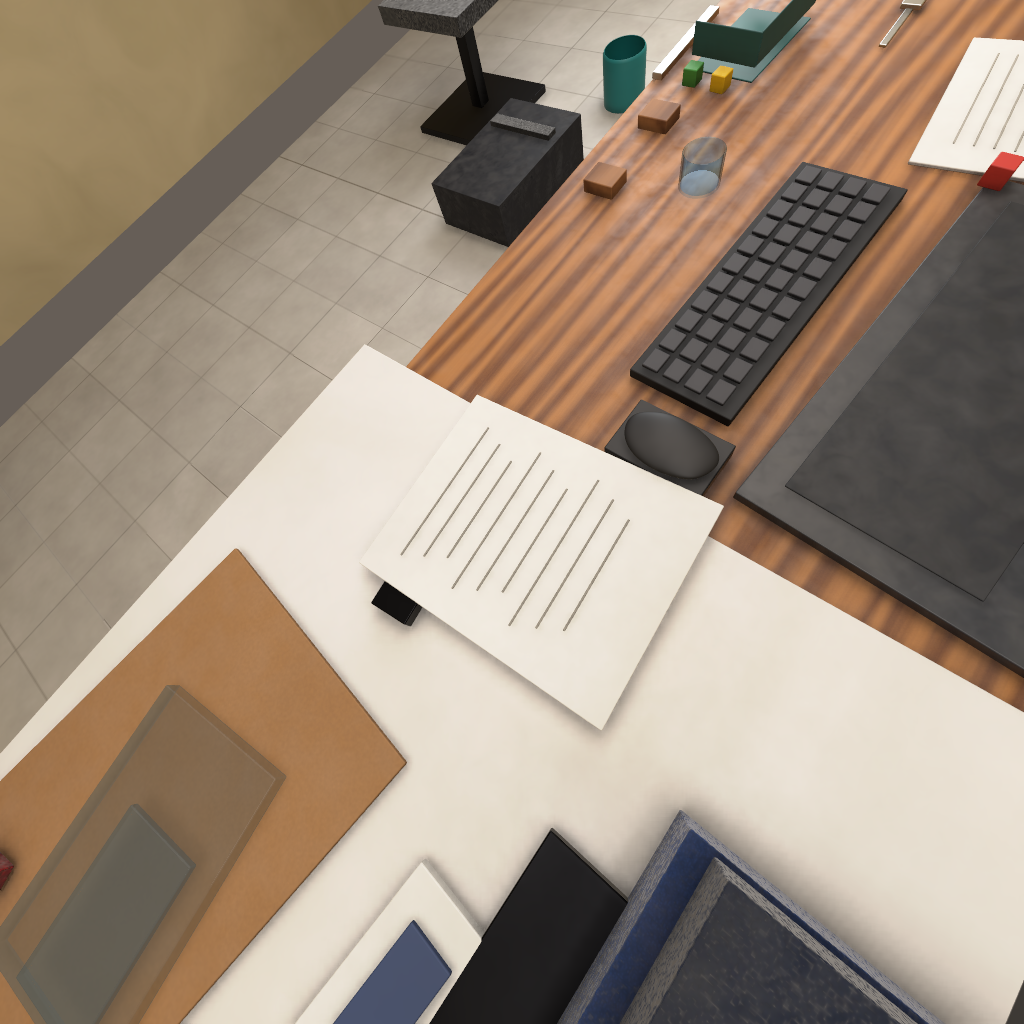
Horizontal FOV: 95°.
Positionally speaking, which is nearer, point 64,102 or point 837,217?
point 837,217

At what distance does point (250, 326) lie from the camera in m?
2.100

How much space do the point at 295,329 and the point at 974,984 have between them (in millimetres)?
2424

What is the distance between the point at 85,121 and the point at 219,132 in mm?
646

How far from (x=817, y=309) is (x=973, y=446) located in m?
0.263

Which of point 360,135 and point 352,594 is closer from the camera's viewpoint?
point 352,594

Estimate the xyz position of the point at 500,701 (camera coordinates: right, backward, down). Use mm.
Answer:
(-14, -568, 230)

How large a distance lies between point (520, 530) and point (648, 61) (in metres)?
2.715

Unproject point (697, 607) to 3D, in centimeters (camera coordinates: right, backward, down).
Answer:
(22.2, -56.0, 11.4)

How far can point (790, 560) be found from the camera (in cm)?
56.2

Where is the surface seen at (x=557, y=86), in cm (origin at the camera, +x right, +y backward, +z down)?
(22.0, -226.0, -205.3)

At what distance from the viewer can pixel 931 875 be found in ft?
1.427

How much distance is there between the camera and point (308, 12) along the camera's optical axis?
2759 millimetres

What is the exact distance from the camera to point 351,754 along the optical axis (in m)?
0.575

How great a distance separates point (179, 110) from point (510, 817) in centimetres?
369.0

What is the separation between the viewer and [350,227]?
220.4cm

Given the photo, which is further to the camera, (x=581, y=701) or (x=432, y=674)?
(x=432, y=674)

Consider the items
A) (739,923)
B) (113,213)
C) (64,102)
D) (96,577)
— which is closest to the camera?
(739,923)

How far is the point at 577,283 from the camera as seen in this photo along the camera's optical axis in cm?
78.4

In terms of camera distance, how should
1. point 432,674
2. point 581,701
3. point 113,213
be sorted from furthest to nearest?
point 113,213
point 432,674
point 581,701

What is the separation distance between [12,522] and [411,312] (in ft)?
6.219

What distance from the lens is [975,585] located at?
496mm

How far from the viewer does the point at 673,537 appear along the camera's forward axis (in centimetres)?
56.8
